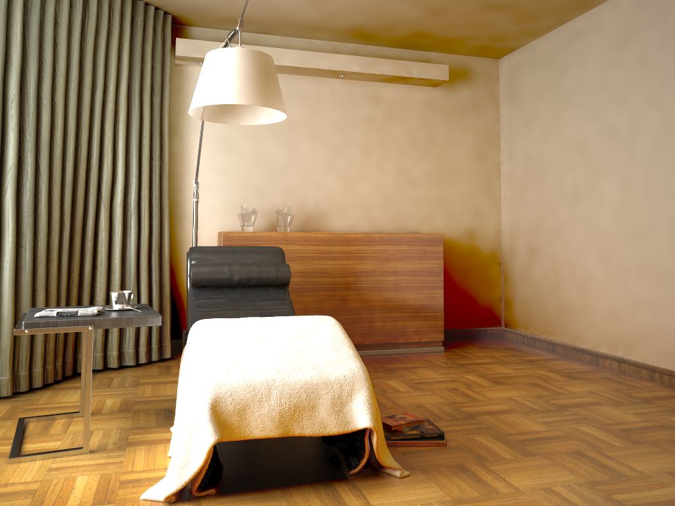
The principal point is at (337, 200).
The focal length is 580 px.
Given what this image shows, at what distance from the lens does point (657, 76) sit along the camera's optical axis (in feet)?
11.6

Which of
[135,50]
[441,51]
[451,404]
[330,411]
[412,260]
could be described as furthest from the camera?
[441,51]

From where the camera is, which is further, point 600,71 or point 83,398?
point 600,71

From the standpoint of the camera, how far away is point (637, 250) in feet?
12.0

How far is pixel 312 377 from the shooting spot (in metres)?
2.03

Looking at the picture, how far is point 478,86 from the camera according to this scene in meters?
5.15

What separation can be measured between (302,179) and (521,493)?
307 cm

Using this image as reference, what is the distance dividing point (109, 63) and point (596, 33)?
3302 mm

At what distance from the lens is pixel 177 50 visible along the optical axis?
4207 mm

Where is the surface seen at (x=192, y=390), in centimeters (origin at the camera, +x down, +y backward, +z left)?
(64, -197, 49)

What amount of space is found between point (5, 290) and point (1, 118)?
2.98 ft

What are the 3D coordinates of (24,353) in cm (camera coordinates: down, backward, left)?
(82, -313, 168)

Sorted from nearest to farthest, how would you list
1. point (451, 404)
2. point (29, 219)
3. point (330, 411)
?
point (330, 411) → point (451, 404) → point (29, 219)

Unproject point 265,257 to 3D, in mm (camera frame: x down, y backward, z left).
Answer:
(340, -3492, 429)

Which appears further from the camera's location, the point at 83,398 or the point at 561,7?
the point at 561,7

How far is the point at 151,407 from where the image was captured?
9.53ft

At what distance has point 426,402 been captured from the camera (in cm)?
302

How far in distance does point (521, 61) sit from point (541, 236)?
149 cm

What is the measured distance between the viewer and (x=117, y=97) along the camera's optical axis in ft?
12.6

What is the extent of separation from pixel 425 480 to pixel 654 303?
2.21 meters

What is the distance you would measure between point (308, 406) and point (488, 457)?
0.80 m

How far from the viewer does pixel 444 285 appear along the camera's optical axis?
194 inches

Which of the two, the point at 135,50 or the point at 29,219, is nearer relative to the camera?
the point at 29,219
